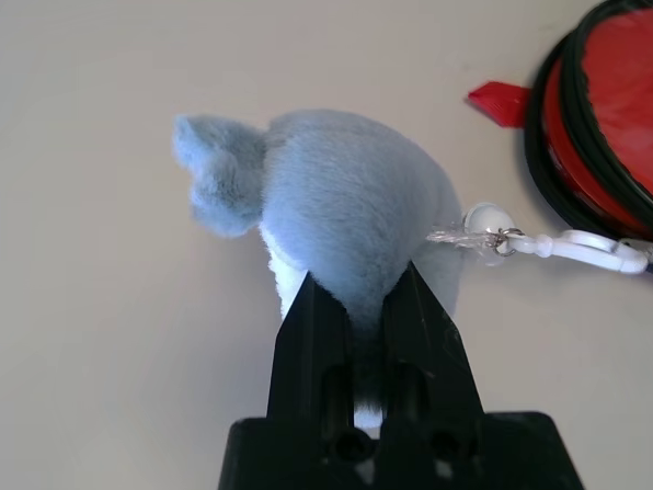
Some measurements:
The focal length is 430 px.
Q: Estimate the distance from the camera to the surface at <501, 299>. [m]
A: 0.189
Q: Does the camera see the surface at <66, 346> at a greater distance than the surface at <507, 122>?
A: no
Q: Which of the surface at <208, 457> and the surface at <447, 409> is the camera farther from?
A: surface at <208, 457>
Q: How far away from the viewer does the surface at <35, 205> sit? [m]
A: 0.222
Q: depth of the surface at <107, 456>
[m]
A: 0.170
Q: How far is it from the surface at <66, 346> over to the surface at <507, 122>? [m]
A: 0.238
